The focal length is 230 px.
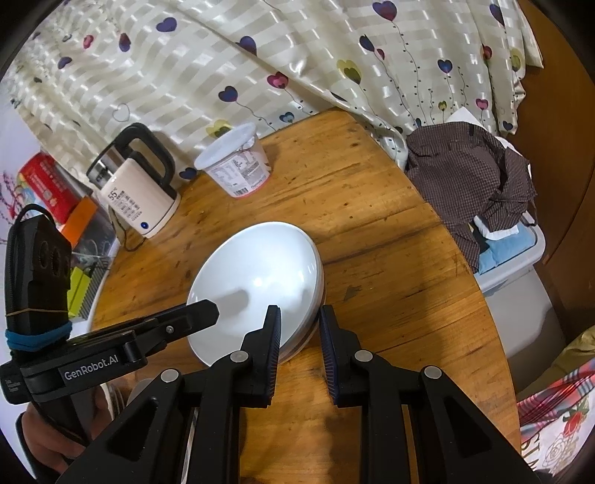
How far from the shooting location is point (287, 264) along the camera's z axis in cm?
17.7

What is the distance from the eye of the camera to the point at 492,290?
44.0cm

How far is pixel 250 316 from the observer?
0.589 feet

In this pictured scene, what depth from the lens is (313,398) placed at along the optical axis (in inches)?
6.03

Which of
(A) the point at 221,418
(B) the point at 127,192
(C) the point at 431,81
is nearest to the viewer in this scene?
(A) the point at 221,418

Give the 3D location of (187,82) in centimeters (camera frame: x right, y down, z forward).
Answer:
(-27.1, -42.1, 39.9)

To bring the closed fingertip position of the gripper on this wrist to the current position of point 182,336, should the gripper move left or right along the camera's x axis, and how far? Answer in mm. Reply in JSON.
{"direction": "left", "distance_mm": 74}

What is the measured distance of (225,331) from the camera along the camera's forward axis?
168 mm

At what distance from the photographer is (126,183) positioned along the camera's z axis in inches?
14.75

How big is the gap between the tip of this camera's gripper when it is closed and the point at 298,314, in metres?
0.027

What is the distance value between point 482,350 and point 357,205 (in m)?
0.195

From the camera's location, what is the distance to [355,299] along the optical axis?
0.188 meters

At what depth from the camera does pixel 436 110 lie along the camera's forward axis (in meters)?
0.500

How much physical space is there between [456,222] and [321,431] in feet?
1.659

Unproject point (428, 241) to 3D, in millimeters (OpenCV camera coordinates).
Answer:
(120, -10, 184)

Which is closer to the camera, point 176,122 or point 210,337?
point 210,337

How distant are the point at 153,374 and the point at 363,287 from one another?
0.289 m

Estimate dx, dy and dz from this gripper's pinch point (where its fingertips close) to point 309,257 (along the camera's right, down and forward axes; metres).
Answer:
(0.007, -0.033, 0.020)

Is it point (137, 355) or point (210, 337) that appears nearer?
point (137, 355)

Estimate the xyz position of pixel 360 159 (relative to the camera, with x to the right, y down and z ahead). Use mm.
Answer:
(89, -132, 296)

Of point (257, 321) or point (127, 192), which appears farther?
point (127, 192)

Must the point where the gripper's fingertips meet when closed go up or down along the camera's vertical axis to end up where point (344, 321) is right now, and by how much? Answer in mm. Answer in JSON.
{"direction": "down", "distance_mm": 20}

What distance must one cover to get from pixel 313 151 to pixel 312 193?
116 millimetres

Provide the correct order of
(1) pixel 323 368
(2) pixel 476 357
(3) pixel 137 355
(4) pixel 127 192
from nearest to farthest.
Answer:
(3) pixel 137 355, (2) pixel 476 357, (1) pixel 323 368, (4) pixel 127 192

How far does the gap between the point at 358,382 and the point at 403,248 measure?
0.153 metres

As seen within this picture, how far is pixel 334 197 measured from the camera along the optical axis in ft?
0.892

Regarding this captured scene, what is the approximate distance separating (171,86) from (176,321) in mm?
587
